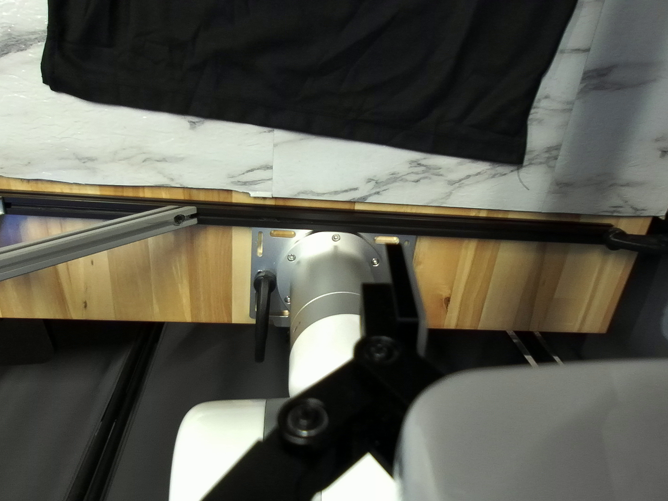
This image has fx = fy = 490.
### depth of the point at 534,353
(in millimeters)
652

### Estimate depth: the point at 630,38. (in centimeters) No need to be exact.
48

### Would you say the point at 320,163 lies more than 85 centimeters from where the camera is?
No

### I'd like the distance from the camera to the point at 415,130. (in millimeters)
500

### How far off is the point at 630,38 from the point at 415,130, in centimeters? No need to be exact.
23

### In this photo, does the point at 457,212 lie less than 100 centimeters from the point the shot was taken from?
Yes

